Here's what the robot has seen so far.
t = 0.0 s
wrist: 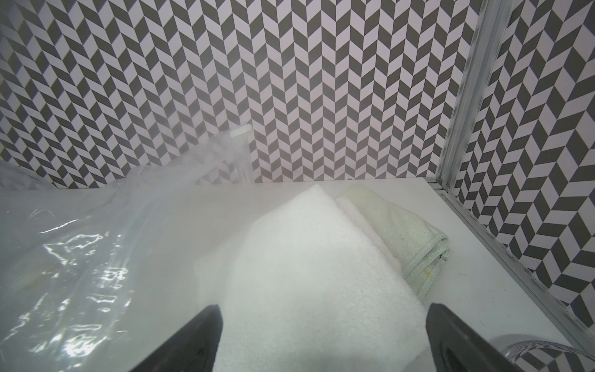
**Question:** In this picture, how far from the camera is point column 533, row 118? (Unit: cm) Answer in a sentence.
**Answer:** Point column 533, row 118 has a depth from the camera of 29.1 cm.

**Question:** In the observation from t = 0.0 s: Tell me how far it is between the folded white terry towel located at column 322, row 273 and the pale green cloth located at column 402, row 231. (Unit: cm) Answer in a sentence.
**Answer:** Between the folded white terry towel located at column 322, row 273 and the pale green cloth located at column 402, row 231, the distance is 16.9 cm.

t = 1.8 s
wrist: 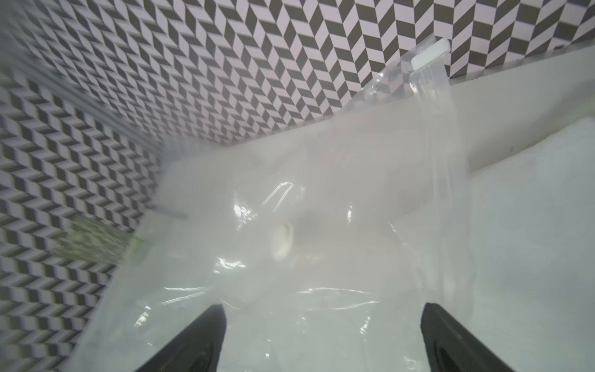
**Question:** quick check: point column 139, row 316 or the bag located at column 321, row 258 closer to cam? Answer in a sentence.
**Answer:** From the camera's viewpoint, the closer of point column 139, row 316 and the bag located at column 321, row 258 is the bag located at column 321, row 258.

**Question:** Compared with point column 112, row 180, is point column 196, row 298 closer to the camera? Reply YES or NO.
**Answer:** YES

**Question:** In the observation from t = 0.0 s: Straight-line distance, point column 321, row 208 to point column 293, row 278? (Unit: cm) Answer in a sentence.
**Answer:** A straight line from point column 321, row 208 to point column 293, row 278 would be 7.0 cm long.

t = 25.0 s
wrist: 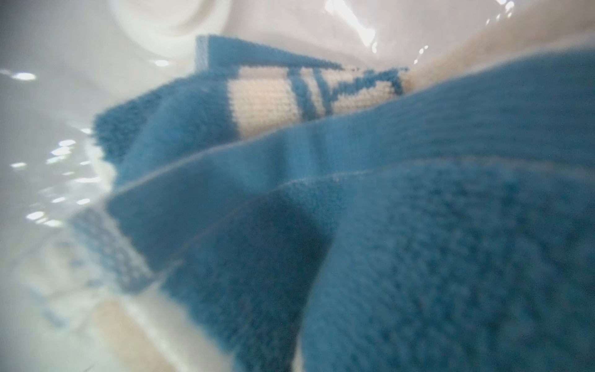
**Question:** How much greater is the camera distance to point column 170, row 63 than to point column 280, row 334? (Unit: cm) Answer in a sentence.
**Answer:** With point column 280, row 334 set to zero depth, point column 170, row 63 sits at 2.9 cm.

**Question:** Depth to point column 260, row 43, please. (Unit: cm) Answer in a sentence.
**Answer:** From the viewpoint of this photo, point column 260, row 43 is 8.9 cm away.

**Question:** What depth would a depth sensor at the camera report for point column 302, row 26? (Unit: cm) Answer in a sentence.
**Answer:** The camera depth at point column 302, row 26 is 8.9 cm.

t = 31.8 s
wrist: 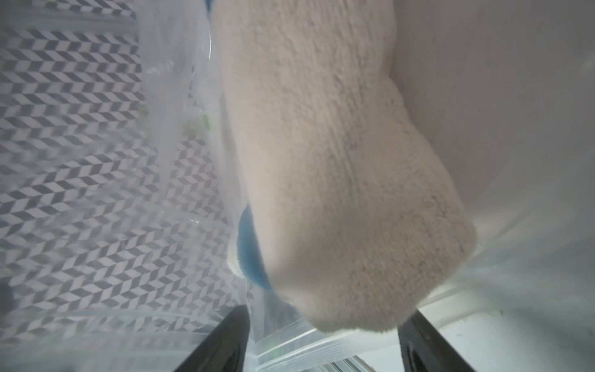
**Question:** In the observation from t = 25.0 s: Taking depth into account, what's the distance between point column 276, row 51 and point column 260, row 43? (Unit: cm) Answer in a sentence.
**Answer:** Point column 276, row 51 and point column 260, row 43 are 1.3 cm apart.

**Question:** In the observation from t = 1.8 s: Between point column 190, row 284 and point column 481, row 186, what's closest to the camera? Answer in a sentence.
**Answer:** Between point column 481, row 186 and point column 190, row 284, the nearer to the camera turns out to be point column 481, row 186.

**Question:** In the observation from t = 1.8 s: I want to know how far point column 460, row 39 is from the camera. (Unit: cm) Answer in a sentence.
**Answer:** The range from the camera to point column 460, row 39 is 29.1 cm.

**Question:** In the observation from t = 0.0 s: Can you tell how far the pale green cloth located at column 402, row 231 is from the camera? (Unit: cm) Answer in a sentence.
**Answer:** The distance from the camera to the pale green cloth located at column 402, row 231 is 29.4 cm.

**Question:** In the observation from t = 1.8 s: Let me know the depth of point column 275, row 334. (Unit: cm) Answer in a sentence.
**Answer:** Seen from the camera, point column 275, row 334 lies at a depth of 27.0 cm.

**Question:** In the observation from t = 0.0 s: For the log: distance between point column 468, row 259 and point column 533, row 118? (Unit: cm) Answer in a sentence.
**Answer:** The actual distance between point column 468, row 259 and point column 533, row 118 is close to 20.6 cm.

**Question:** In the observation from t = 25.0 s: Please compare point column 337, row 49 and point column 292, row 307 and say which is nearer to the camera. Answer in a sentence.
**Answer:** The nearer to the camera, of point column 337, row 49 and point column 292, row 307, is point column 292, row 307.

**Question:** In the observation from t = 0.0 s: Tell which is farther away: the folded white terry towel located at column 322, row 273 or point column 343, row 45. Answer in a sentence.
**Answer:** Out of the folded white terry towel located at column 322, row 273 and point column 343, row 45, the one further from the camera is point column 343, row 45.

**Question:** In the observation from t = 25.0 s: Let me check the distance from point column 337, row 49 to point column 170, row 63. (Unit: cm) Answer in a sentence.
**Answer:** The Euclidean distance from point column 337, row 49 to point column 170, row 63 measures 7.3 cm.

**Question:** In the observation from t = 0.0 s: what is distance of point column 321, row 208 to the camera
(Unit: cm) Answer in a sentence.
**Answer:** The distance between the lens and point column 321, row 208 is 21.9 cm.

